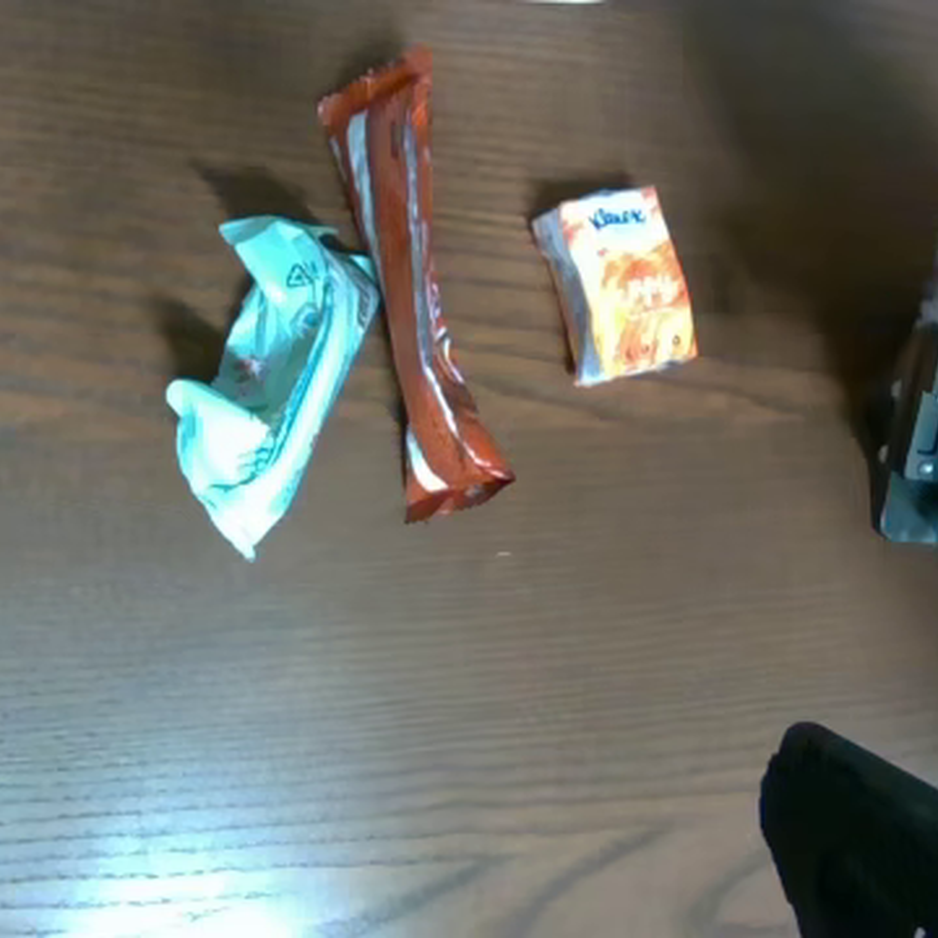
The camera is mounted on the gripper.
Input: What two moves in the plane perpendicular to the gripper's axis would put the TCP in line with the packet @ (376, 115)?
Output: Right by 0.008 m, then up by 0.053 m.
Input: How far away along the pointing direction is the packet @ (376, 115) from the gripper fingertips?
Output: 0.269 m.
